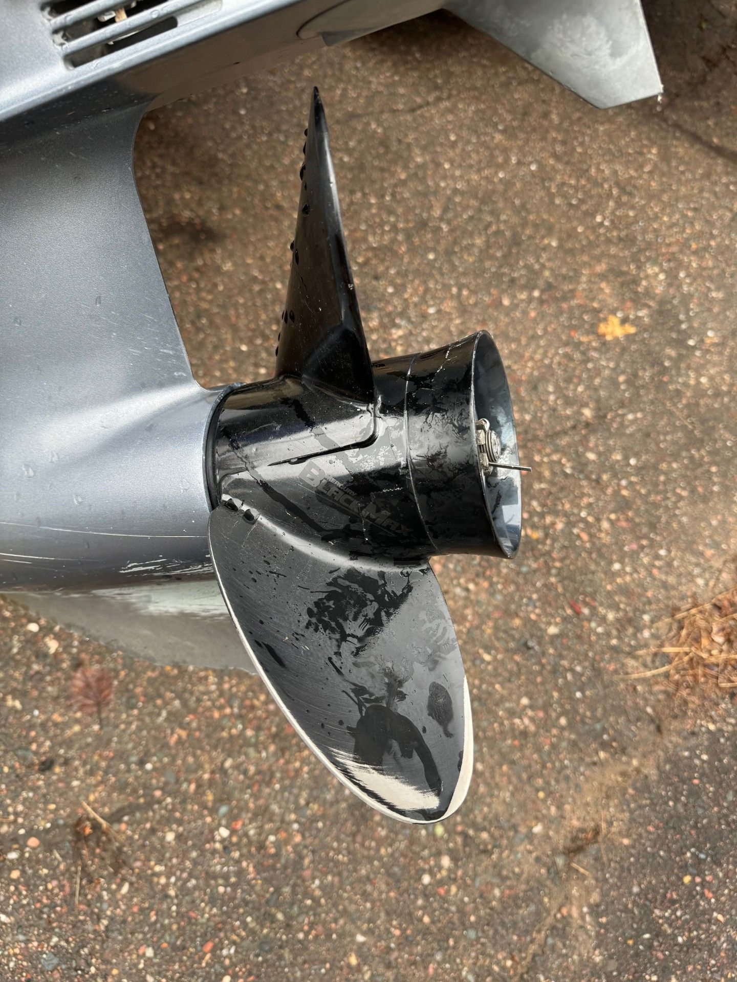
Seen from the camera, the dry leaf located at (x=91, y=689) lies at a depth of 79 cm.
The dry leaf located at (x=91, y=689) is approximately 3 cm in width.
